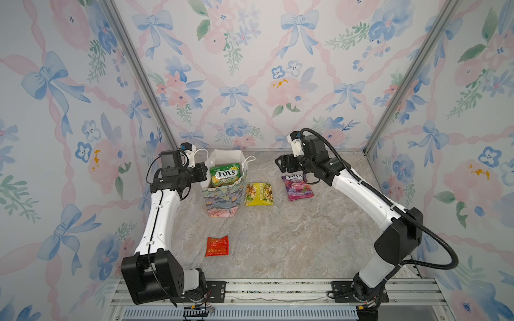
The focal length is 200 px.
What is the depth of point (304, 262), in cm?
82.7
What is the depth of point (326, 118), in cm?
110.4
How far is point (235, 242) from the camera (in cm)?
87.8
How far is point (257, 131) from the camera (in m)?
1.170
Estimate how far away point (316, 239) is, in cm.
88.9
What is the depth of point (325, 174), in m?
0.583
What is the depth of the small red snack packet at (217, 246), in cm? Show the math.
True size ~ 9.5 cm
Edges: (206, 246), (228, 245)
Size in pixels = sqrt((228 - 206)**2 + (246 - 245)**2) = 22 px
Distance from the camera = focal length * true size / size in pixels = 200 * 9.5 / 22 = 86.4 cm
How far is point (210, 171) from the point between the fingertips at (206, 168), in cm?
2.4
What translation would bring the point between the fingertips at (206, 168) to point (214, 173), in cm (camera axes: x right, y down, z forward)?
2.9, 2.3, 2.4
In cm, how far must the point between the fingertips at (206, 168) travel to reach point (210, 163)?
5.6
